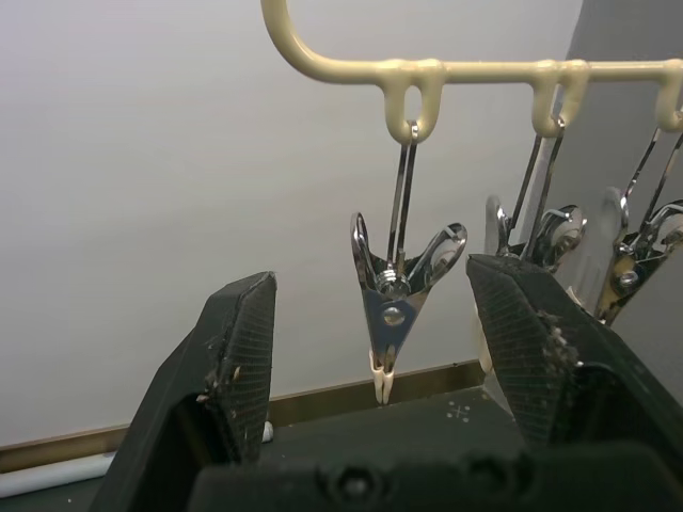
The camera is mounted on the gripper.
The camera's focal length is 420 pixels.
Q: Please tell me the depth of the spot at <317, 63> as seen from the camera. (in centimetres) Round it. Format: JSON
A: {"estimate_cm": 13}
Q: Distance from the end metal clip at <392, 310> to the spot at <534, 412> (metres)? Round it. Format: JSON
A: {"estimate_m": 0.08}
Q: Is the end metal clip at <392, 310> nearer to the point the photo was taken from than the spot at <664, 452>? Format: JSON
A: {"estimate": false}
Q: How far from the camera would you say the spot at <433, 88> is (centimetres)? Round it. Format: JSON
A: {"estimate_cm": 15}
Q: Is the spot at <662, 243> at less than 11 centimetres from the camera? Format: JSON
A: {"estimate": false}
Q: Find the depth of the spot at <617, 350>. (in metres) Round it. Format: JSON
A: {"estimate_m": 0.06}
